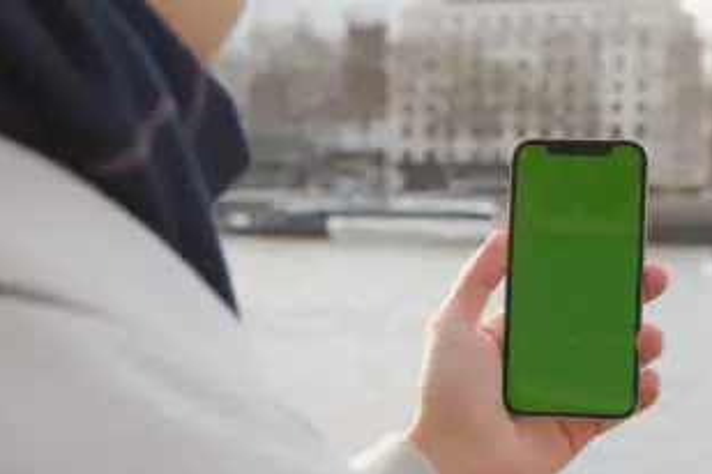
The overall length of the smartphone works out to 0.5 feet.
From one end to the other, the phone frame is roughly 0.5 feet.
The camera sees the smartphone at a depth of 4.3 feet.
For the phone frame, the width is 0.2 feet.
